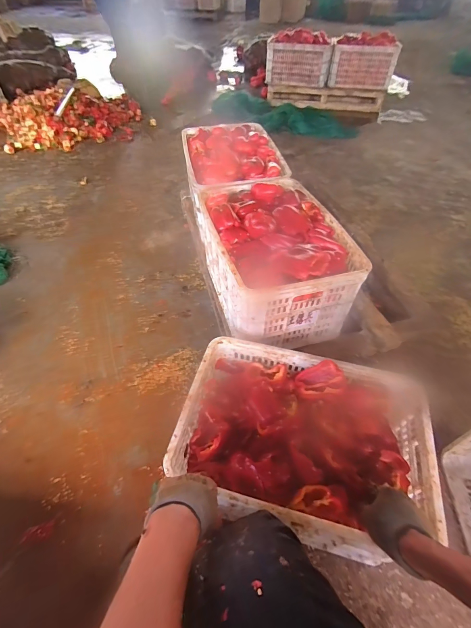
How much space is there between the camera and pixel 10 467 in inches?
33.98

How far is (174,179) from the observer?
191.2 cm

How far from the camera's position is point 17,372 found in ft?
3.499

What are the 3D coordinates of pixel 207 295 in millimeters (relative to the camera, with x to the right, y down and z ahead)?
(-118, -78, 1298)

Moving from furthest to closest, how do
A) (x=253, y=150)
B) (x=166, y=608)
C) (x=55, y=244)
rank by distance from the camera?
(x=55, y=244) > (x=253, y=150) > (x=166, y=608)

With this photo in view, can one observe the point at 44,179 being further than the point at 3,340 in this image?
Yes

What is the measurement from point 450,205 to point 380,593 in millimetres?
1776

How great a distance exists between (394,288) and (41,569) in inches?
52.92

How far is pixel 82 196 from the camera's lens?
176.8cm

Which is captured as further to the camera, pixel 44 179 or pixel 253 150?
pixel 44 179

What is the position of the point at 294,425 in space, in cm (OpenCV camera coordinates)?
(12.8, 24.3, 68.3)

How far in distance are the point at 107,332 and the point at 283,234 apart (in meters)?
0.730

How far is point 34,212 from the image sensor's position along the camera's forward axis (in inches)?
65.73

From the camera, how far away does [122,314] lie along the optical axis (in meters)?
1.209

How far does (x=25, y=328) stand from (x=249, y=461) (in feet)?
3.371

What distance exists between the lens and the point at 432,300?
4.169 ft

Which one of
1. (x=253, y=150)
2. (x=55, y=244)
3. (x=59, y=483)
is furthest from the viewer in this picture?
(x=55, y=244)

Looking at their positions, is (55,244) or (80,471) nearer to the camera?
(80,471)

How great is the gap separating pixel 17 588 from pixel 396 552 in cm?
82.4

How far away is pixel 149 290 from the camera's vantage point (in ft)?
4.237

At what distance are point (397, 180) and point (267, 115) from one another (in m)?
1.072

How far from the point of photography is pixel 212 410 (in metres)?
0.739

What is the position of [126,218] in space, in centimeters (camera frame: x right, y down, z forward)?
(-57.6, -50.4, 164.5)
